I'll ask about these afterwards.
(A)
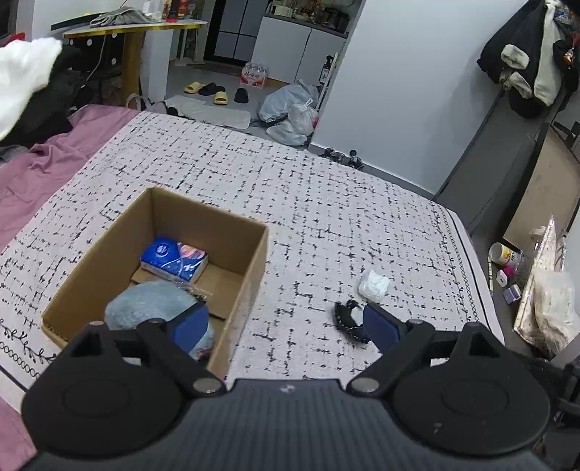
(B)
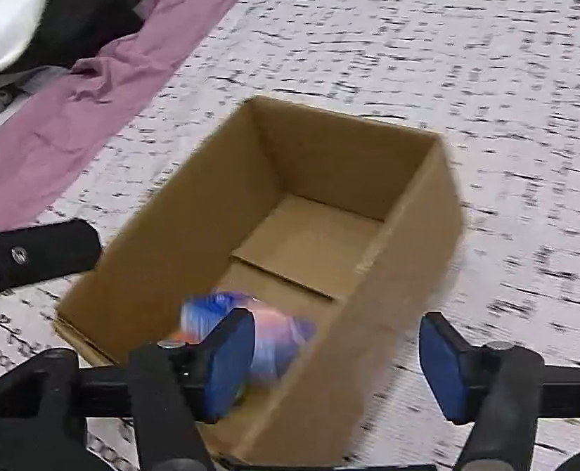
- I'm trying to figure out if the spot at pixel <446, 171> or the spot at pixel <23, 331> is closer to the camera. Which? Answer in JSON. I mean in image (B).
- {"value": "spot at pixel <446, 171>"}
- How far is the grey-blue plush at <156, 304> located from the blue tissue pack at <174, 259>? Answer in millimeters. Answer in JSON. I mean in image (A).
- {"value_mm": 112}
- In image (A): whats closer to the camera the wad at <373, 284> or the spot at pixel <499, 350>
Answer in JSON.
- {"value": "spot at pixel <499, 350>"}
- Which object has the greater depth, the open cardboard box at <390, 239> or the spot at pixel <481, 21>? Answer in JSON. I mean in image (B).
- {"value": "spot at pixel <481, 21>"}
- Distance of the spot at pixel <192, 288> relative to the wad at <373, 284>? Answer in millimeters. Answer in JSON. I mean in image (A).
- {"value_mm": 252}
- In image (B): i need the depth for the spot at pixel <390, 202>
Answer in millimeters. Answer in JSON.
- {"value_mm": 344}
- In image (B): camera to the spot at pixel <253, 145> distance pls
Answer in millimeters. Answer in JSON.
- {"value_mm": 372}
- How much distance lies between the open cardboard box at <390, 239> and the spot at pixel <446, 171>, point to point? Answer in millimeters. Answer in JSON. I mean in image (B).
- {"value_mm": 62}
